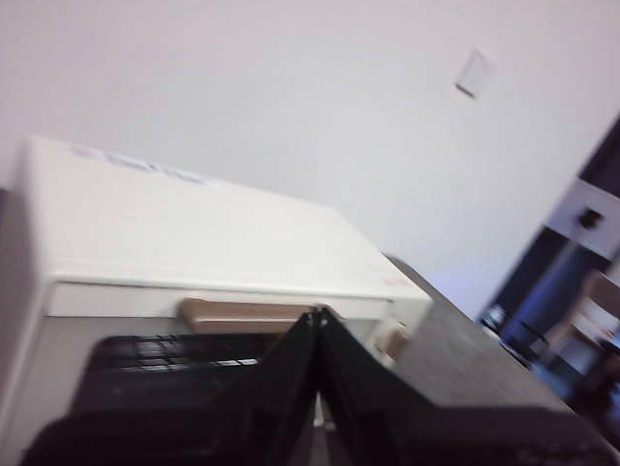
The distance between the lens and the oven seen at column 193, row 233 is 34.7 cm.
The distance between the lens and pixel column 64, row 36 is 60.3 cm.
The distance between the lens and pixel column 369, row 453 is 6.3 cm.
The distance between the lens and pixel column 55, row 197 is 30.4 cm.
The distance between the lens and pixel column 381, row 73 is 87.5 cm.
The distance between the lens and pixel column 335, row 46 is 79.7 cm.
